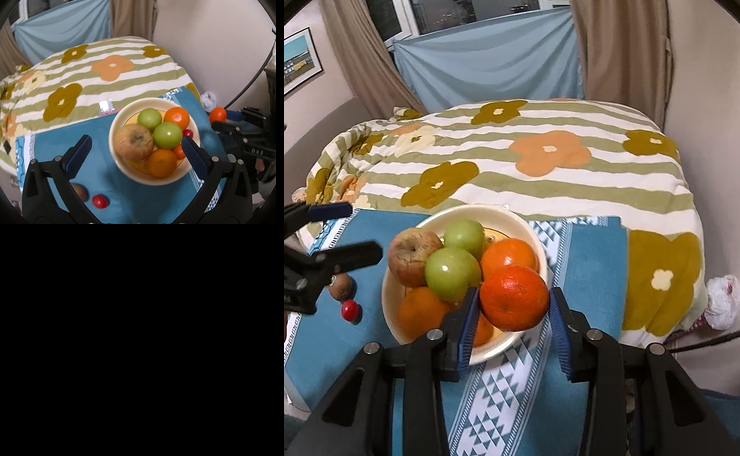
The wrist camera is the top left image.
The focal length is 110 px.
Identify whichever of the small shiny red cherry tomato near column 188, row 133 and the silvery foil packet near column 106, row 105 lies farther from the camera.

silvery foil packet

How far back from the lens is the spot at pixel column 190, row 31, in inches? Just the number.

24.8

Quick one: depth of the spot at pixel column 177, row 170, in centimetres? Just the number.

17.9

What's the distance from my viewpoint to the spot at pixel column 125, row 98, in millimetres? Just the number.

540

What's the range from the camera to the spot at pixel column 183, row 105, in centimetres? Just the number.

29.0

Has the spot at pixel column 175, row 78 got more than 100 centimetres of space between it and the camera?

No.

